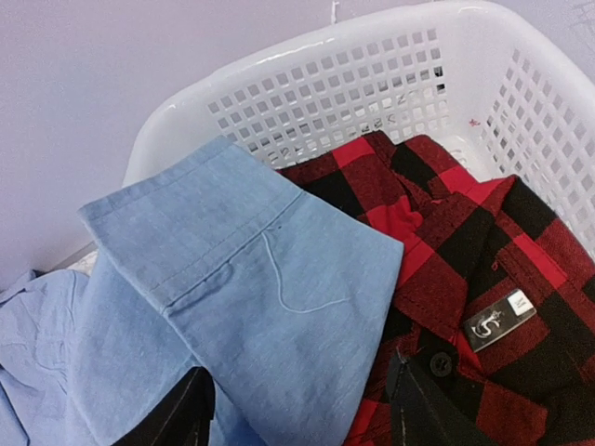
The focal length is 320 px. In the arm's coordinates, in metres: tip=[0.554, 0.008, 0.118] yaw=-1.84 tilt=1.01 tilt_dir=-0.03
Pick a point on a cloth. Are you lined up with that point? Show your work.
Cloth: pixel (255, 269)
Going straight down, the gripper lands at: (307, 382)
Offset right in the image: about -0.018 m
Offset up in the image: about 0.044 m
Image right, in the arm's axes = (cos(yaw), sin(yaw)) = (cos(-1.84), sin(-1.84)) = (-0.266, -0.964)
Image up, in the arm's axes = (-sin(yaw), cos(yaw)) = (0.964, -0.266)
Move = offset right * image right + offset up * image up = -0.018 * (-0.266, -0.964) + 0.044 * (0.964, -0.266) = (0.047, 0.006) m
Target = tip + move = (0.554, 0.008) + (0.047, 0.006) = (0.601, 0.014) m
Length of the move = sqrt(0.047^2 + 0.006^2) = 0.047 m
Lined up (within 0.02 m)? 0.047 >= 0.02, so no
